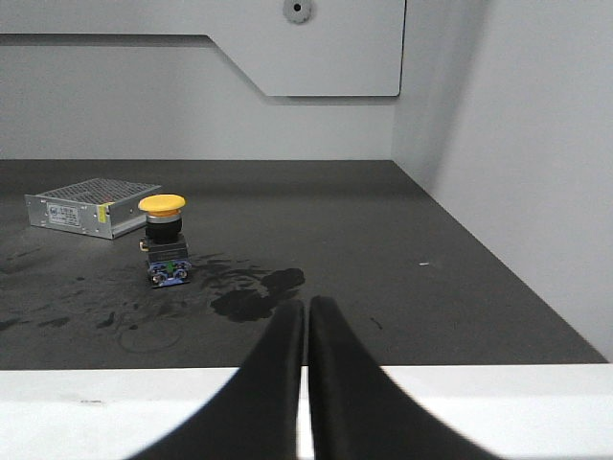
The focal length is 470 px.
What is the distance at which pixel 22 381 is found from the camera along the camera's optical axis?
26.1cm

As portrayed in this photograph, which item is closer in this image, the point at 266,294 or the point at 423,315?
the point at 423,315

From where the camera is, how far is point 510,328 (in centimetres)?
35.6

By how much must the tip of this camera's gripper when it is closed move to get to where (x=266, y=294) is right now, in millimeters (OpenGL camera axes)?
(-34, -38, -286)

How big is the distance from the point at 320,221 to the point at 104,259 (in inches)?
9.95

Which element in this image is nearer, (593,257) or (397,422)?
(397,422)

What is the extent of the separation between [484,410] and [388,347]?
0.093 metres

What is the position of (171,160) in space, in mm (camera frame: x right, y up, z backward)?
(-269, 109, -954)

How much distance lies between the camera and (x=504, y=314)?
0.374m

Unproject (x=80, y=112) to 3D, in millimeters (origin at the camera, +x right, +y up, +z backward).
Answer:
(-466, 212, -991)

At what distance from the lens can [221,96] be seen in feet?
3.111

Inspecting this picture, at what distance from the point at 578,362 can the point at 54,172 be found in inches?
35.56

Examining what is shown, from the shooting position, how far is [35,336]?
0.342 meters

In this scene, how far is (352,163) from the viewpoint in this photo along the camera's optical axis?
3.115 ft

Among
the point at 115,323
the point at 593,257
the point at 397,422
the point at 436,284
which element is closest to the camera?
the point at 397,422

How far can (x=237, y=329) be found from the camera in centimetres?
35.3

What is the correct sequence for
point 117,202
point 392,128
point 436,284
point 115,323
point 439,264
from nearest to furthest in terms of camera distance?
point 115,323 → point 436,284 → point 439,264 → point 117,202 → point 392,128

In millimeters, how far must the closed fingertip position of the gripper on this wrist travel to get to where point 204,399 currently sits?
152

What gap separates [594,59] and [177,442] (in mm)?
388

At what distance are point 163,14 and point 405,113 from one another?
494 mm

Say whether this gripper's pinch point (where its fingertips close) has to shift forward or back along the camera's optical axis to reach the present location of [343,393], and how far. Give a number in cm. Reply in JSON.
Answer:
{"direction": "back", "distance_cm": 4.5}

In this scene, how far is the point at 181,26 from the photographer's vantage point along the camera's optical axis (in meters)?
0.911

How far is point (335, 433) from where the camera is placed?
6.5 cm

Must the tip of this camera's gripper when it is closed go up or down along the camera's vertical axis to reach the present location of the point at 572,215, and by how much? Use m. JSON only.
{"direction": "up", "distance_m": 0.030}

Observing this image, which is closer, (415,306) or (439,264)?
(415,306)

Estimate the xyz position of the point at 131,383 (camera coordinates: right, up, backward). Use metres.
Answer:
(-0.094, -0.092, -0.259)

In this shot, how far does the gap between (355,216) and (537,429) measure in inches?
15.84
